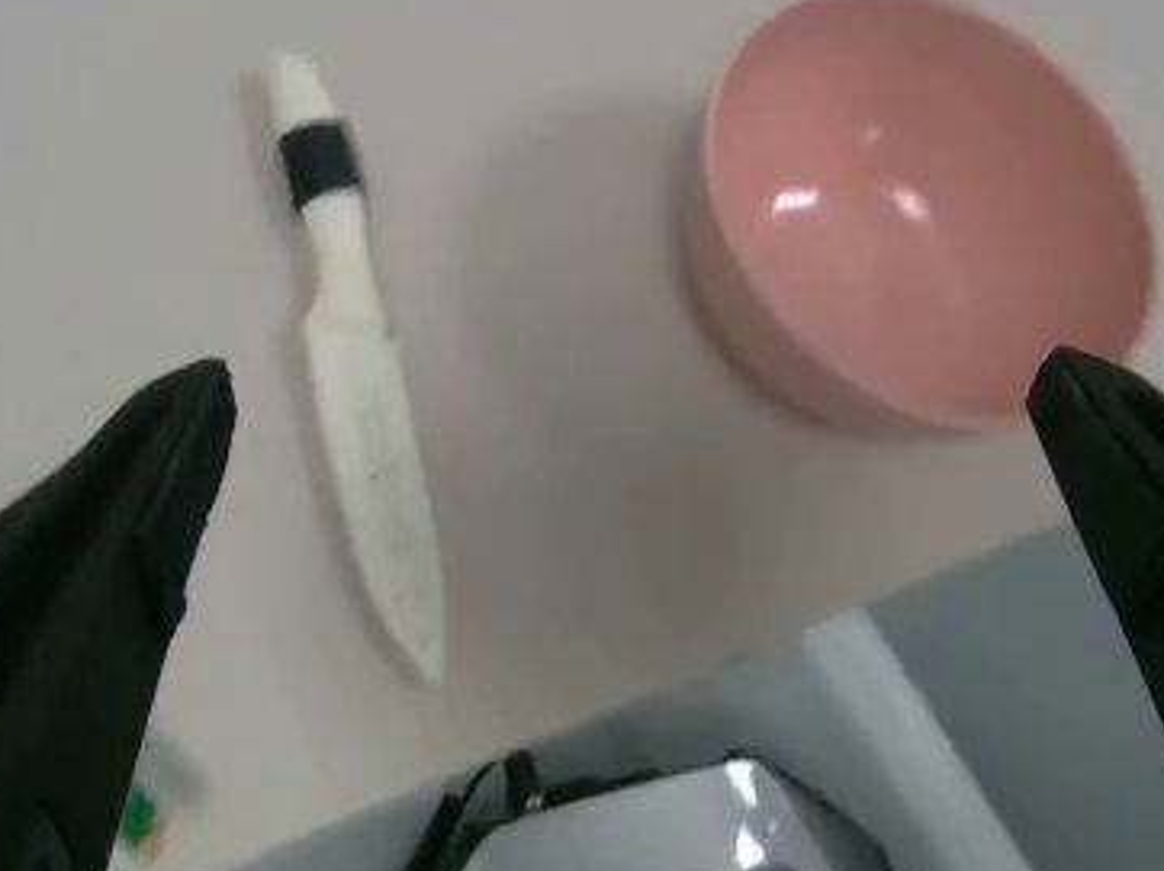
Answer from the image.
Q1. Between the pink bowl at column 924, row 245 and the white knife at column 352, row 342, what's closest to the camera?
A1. the white knife

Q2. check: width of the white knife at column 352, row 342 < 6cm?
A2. yes

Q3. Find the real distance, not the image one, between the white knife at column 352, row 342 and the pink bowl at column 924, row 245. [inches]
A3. about 8.0in

